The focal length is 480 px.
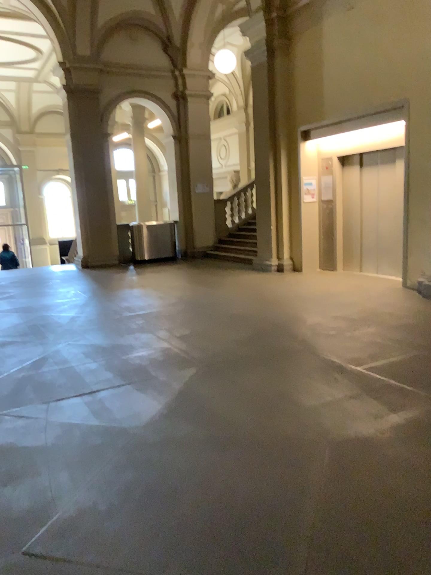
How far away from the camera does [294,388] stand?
3.55m

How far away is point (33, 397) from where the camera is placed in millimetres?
3607

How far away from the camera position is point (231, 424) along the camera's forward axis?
302 centimetres

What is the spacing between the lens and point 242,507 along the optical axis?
218 centimetres

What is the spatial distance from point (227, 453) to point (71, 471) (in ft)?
2.75

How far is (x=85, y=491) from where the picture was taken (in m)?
2.37

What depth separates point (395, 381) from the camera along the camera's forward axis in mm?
3568

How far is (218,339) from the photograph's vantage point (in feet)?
16.1

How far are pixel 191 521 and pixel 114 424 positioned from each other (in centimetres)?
114

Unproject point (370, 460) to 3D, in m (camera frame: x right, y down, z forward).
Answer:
(0.81, 0.92, 2.52)

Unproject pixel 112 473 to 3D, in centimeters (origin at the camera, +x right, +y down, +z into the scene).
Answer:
(-55, 99, 251)

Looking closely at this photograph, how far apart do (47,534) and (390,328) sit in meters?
3.91

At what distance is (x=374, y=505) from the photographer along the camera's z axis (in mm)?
2156

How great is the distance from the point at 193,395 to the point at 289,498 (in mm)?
1386

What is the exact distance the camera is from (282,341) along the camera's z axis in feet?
15.5

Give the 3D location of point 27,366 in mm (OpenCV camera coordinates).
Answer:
(-1712, 725, 4320)

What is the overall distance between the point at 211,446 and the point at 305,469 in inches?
22.2
